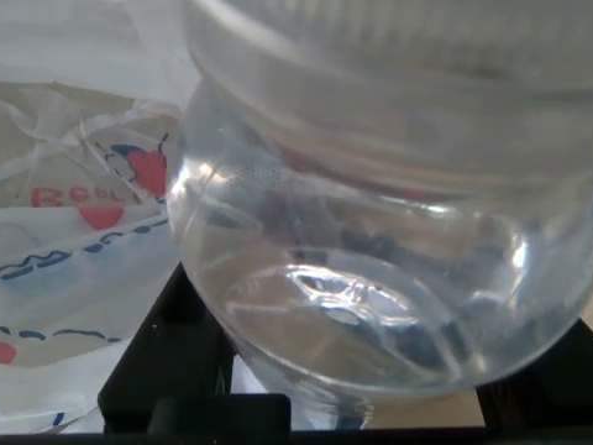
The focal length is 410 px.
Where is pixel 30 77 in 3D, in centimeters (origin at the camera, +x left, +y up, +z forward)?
(16.7, 9.1, 25.2)

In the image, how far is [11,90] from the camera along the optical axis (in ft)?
0.776

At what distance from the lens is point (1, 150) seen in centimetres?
22.6

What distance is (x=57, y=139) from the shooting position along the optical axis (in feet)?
0.830

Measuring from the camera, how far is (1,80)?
0.775ft

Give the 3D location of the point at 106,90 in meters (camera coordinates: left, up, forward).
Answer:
(0.125, 0.087, 0.265)

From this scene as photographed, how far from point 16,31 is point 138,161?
0.327 ft

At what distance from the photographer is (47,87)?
25.0 centimetres

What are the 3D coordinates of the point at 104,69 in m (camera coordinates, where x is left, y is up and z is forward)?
(0.125, 0.099, 0.262)

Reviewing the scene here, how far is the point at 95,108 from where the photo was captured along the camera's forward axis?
0.876ft

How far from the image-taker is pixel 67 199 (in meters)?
0.228

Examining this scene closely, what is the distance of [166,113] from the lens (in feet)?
0.951

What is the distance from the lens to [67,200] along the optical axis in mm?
227
